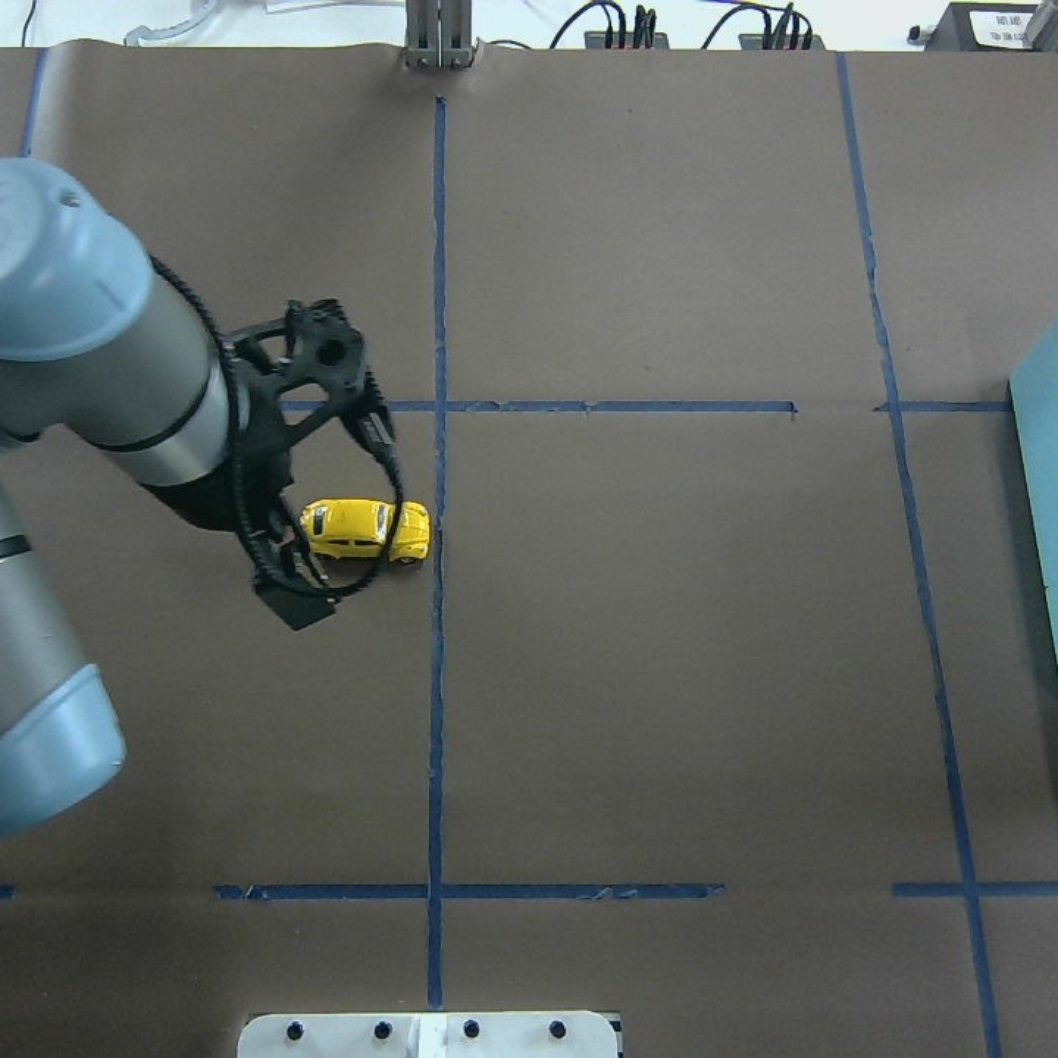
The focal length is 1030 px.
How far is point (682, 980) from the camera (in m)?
0.74
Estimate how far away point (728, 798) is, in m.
0.79
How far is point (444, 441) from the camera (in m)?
0.89
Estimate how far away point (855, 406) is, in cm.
90.2
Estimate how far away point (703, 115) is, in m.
1.02
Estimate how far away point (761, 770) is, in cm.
79.1
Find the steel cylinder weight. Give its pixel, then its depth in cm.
(1055, 25), 107.6 cm
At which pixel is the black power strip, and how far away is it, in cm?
(592, 27), 118.5 cm
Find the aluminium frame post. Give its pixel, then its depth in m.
(438, 34), 0.991 m
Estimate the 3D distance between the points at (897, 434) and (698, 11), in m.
0.62
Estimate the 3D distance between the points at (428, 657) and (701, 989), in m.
0.31
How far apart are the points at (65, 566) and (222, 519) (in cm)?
36.9
